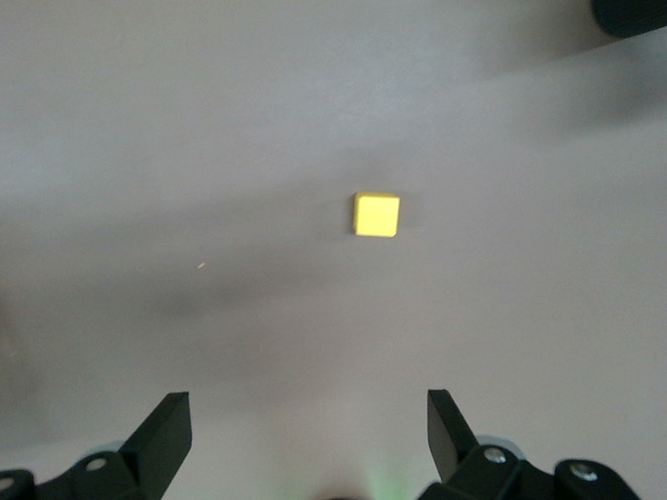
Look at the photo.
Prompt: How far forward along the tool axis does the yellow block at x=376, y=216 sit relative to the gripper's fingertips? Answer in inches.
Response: 14.0 inches.

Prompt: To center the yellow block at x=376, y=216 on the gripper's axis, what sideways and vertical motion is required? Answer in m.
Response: 0.065 metres to the right, 0.064 metres up.

